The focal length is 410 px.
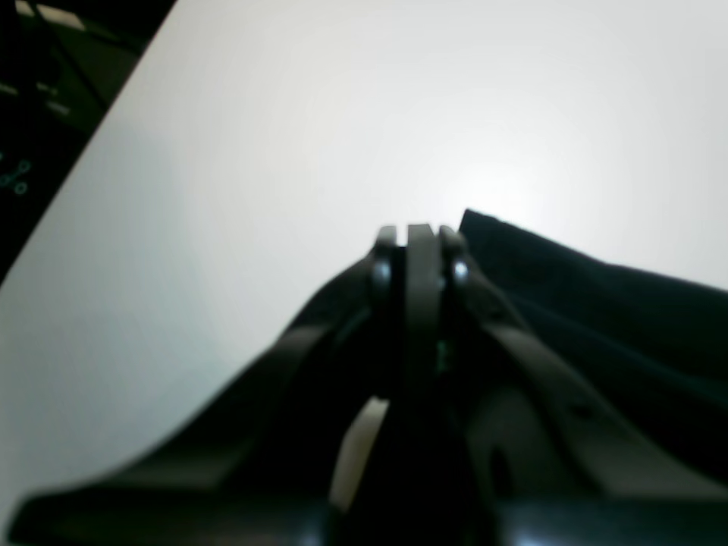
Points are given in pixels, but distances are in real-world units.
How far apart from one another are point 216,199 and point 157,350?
8.8cm

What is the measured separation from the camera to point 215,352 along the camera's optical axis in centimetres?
21.8

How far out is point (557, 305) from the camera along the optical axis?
0.186m

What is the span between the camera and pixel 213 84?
27.6 cm

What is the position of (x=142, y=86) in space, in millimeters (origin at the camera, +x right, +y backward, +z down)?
(-145, -288, -123)

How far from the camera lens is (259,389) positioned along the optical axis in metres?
0.067

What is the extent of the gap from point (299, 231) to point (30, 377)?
0.160 metres

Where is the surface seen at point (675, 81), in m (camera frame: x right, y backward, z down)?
(0.175, -0.214, -0.108)

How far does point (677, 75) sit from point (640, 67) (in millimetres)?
21

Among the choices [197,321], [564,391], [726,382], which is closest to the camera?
[564,391]

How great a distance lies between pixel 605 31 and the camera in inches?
9.17

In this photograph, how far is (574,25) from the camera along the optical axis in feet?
0.782

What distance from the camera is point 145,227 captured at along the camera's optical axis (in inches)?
9.87

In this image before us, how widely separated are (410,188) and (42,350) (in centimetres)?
21.6

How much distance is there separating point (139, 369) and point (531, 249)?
20.9 cm

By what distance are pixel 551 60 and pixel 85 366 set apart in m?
0.310

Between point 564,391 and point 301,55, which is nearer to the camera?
point 564,391

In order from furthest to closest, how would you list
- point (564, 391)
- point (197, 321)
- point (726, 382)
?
point (197, 321) → point (726, 382) → point (564, 391)

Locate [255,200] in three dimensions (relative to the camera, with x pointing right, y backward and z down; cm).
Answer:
(-6.1, -24.2, -4.1)

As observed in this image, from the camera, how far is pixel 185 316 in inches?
8.98

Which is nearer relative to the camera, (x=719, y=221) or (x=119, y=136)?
(x=719, y=221)

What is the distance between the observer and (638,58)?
223 mm

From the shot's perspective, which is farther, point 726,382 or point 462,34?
point 462,34
